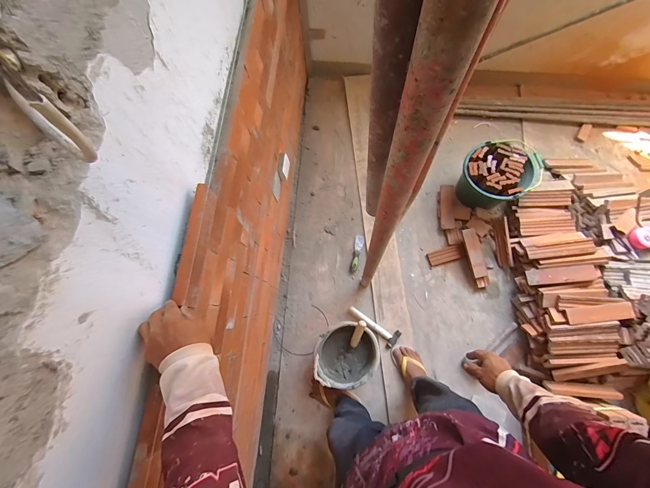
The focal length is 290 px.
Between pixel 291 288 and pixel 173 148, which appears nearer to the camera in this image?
pixel 173 148

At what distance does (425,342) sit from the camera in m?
1.29

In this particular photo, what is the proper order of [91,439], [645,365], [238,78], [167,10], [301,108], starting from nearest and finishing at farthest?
[91,439], [167,10], [238,78], [645,365], [301,108]

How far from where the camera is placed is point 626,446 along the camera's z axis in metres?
0.33

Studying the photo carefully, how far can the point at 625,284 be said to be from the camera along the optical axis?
3.712 feet

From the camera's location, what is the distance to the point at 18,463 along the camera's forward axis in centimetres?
29.1

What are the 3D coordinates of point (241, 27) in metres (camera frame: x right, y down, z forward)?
(-0.213, -0.550, 0.727)

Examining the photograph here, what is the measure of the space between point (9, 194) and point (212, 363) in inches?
12.12

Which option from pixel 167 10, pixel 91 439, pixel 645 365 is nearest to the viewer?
pixel 91 439

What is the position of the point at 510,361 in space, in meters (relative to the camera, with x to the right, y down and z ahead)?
(0.810, 0.514, 1.250)

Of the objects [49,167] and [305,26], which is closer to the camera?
[49,167]

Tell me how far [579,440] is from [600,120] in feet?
5.99

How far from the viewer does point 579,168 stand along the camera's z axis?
4.771 ft

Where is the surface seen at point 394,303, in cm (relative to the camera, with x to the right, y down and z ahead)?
(32.5, 27.9, 133.5)

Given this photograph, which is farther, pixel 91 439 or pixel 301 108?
pixel 301 108

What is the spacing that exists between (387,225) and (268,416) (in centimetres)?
112.7

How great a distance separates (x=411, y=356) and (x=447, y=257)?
1.619 feet

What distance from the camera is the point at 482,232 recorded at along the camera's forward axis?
4.516 ft

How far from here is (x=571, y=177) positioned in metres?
1.39

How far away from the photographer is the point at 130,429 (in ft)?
1.50

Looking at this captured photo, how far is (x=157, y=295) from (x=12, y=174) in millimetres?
253

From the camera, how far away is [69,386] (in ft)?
1.12

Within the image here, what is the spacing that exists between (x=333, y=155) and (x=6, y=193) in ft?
4.48
